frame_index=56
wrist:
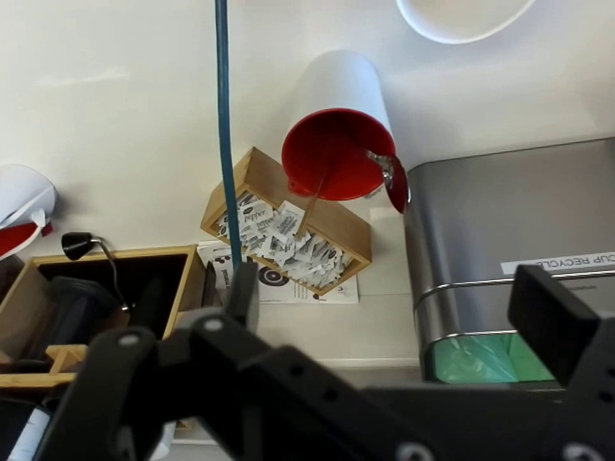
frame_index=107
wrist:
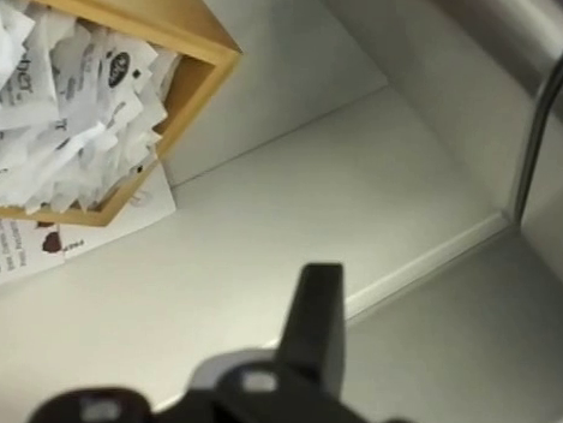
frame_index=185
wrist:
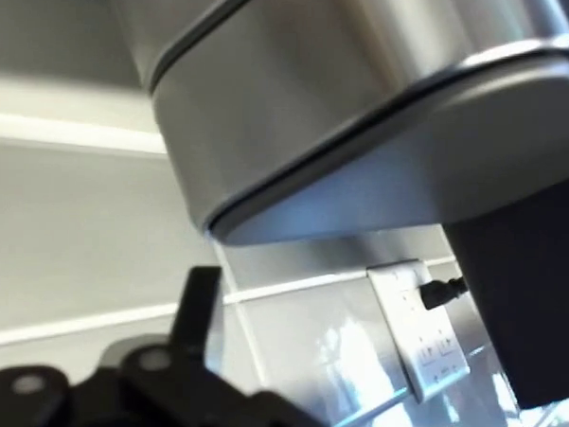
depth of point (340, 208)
23.8 cm

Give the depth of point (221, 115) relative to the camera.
19.9 cm

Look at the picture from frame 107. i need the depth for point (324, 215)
44.8 cm

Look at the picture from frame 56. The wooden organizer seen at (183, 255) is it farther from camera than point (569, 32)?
yep

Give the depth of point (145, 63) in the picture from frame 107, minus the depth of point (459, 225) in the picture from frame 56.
-14.3 cm

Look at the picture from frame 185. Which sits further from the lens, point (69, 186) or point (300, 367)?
point (300, 367)

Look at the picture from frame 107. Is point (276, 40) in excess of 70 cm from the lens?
nope

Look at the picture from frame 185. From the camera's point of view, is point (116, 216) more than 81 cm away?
nope

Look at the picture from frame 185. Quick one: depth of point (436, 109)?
16.9 cm

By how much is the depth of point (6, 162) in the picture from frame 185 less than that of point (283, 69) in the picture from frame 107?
9.9 cm

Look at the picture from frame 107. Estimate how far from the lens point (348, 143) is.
46.9 cm

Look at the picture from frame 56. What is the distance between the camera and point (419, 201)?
47.1 cm

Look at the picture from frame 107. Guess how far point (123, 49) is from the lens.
28.2 cm

